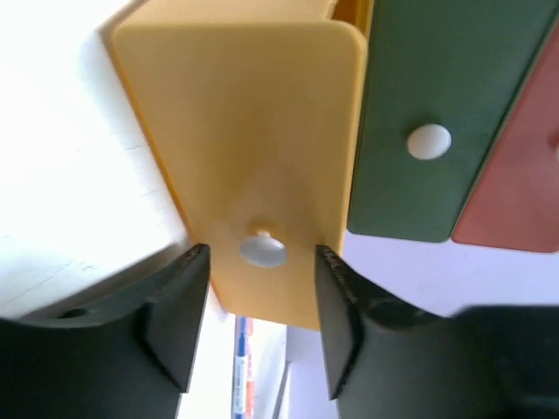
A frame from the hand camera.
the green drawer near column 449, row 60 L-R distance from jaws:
87 millimeters to the right.
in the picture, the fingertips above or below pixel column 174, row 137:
Below.
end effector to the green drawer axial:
74 millimeters.
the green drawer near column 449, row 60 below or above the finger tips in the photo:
Above.
